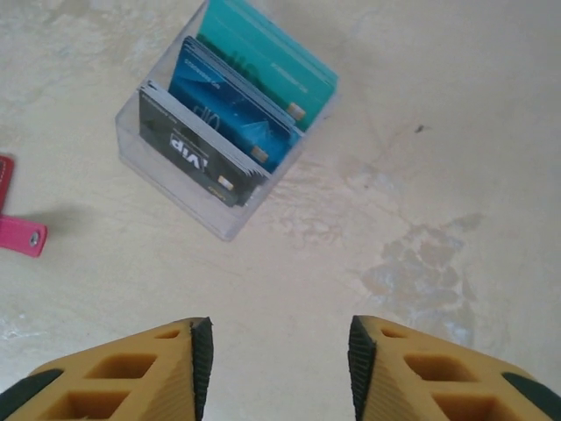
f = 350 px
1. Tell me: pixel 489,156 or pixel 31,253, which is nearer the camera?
pixel 31,253
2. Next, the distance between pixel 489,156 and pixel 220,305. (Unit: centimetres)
25.6 cm
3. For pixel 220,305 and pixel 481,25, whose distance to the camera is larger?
pixel 481,25
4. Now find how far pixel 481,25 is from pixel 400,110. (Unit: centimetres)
11.5 cm
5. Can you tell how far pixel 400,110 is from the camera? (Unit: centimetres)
28.9 cm
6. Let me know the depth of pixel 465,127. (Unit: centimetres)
29.4 cm
